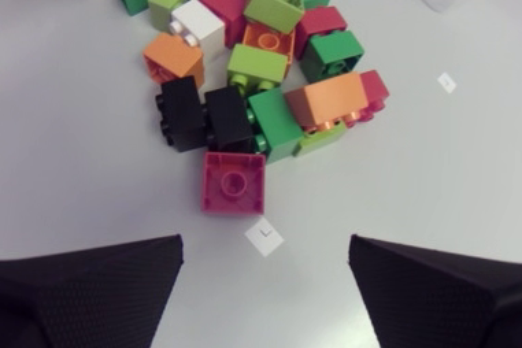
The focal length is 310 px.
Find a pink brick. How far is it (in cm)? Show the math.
Position in the image: (234, 185)
Opposite edges: (203, 182), (263, 185)
Span in pixels = sqrt((263 - 203)^2 + (185 - 182)^2) = 60 px
True span: about 3.2 cm
Depth = focal length * true span / span in pixels = 310 * 3.2 / 60 = 16.5 cm
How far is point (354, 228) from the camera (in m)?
0.184
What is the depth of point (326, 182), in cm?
19.0
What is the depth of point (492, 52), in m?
0.254
